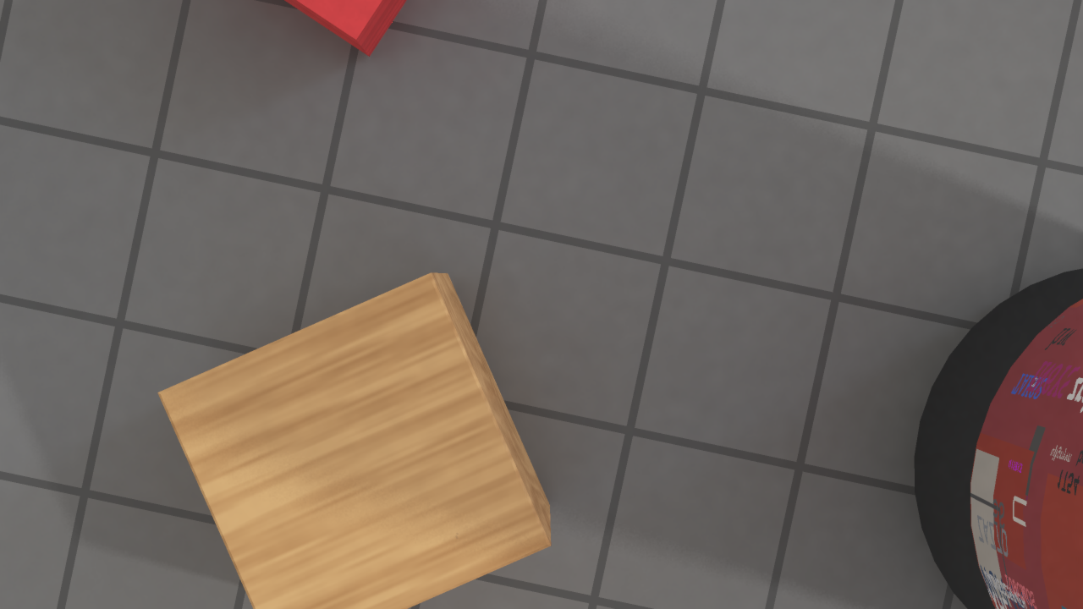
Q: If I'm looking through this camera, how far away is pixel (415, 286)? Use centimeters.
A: 25.5 cm
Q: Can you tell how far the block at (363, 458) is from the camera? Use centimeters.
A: 25.5 cm
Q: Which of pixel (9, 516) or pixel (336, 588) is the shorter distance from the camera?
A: pixel (336, 588)
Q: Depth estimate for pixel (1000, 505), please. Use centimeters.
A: 24.5 cm
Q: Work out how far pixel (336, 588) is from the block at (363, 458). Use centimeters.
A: 2.1 cm
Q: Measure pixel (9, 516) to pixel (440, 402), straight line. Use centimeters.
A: 9.8 cm
